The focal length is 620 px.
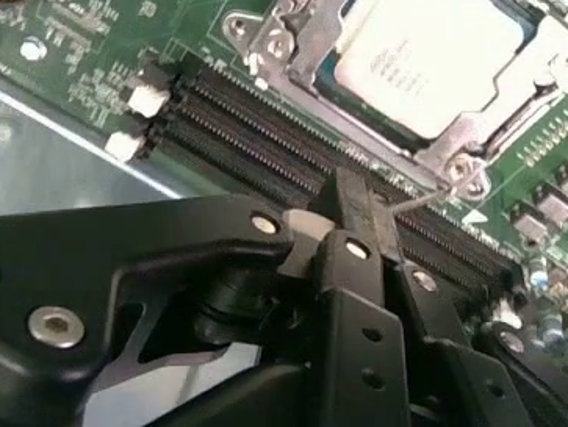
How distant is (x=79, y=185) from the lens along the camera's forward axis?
0.689 ft

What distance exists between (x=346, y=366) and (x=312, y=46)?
4.91 inches

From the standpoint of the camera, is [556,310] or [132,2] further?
[556,310]

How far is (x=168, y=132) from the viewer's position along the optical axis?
214 mm

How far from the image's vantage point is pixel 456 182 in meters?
0.205

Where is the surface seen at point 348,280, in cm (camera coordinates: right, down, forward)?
(1.2, 1.2, 11.1)

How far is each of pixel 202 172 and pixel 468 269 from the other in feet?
0.348

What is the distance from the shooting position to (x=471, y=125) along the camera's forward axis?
0.623 ft

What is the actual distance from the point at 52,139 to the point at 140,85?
0.036m

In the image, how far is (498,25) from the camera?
0.168m

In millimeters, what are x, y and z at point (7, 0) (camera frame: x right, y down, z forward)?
(-85, -65, 194)

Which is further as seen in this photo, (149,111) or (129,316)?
(149,111)

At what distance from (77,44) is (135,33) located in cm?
2.1

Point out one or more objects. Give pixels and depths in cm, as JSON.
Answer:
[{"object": "cpu", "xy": [435, 41], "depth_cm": 17.4}]

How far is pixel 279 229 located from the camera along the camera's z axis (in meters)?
0.116

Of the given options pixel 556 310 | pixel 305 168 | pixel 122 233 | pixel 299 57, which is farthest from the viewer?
pixel 556 310

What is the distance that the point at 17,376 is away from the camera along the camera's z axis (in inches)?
2.57

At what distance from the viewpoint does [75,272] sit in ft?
0.263
